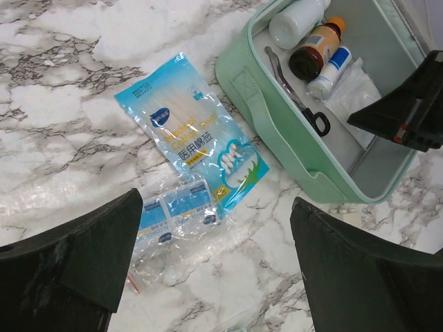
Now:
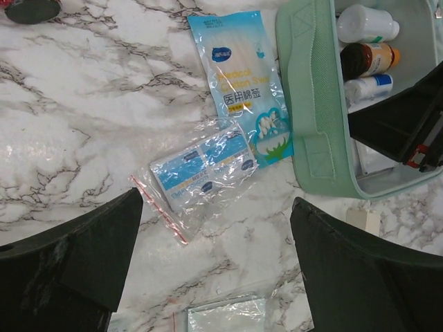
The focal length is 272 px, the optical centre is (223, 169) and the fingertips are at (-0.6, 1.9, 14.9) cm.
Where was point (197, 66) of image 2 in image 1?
[121, 125]
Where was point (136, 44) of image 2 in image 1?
[51, 126]
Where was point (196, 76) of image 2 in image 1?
[122, 135]
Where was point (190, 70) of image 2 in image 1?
[113, 132]
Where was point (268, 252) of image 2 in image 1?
[243, 282]
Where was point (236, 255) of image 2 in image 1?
[208, 295]
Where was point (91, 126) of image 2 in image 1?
[25, 218]
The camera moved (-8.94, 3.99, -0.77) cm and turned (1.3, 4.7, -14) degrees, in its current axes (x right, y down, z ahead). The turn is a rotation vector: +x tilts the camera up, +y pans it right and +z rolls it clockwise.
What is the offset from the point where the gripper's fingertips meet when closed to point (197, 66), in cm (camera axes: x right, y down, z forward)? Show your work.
In image 1: (121, 125)
Lens distortion: small
Corrected for the turn = (121, 125) rotated by (-1.3, -4.7, 14) degrees = (109, 103)
Parallax in x = 109 - 197 = -88 px
Pixels from centre = 109 - 223 = -114 px
Depth = (focal length * move right - pixels from centre * move ahead) / parallax = (272 * (-8.94) - (-114) * (-0.77)) / (-88) = (-2431.68 - 87.78) / (-88) = -2519.46 / (-88) = 28.6 cm
Right of the camera = (x - centre x) * depth / focal length = (197 - 223) * 28.6 / 272 = -2.7 cm
Down from the camera = (y - centre y) * depth / focal length = (66 - 169) * 28.6 / 272 = -10.8 cm
From the fingertips = (right, down, depth) - fingertips = (-2.7, -10.8, 28.6) - (-0.6, 1.9, 14.9) = (-2.1, -12.7, 13.7) cm
If I closed now, would that point be between the fingertips? no
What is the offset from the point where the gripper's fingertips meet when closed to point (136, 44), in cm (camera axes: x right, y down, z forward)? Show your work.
In image 1: (51, 126)
Lens distortion: small
Corrected for the turn = (51, 126) rotated by (-1.3, -4.7, 14) degrees = (35, 85)
Parallax in x = 35 - 136 = -101 px
Pixels from centre = 35 - 223 = -188 px
Depth = (focal length * move right - pixels from centre * move ahead) / parallax = (272 * (-8.94) - (-188) * (-0.77)) / (-101) = (-2431.68 - 144.76) / (-101) = -2576.44 / (-101) = 25.5 cm
Right of the camera = (x - centre x) * depth / focal length = (136 - 223) * 25.5 / 272 = -8.2 cm
Down from the camera = (y - centre y) * depth / focal length = (44 - 169) * 25.5 / 272 = -11.7 cm
From the fingertips = (right, down, depth) - fingertips = (-8.2, -11.7, 25.5) - (-0.6, 1.9, 14.9) = (-7.6, -13.6, 10.6) cm
If I closed now, would that point be between the fingertips? no
